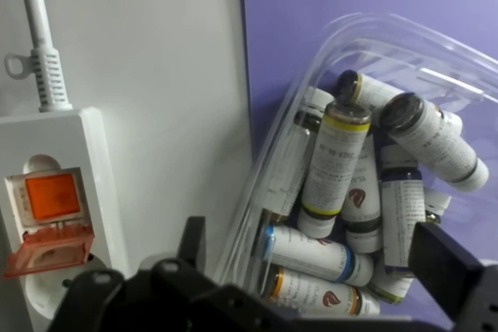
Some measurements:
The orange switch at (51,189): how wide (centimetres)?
2.1 centimetres.
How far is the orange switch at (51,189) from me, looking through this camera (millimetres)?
182 millimetres.
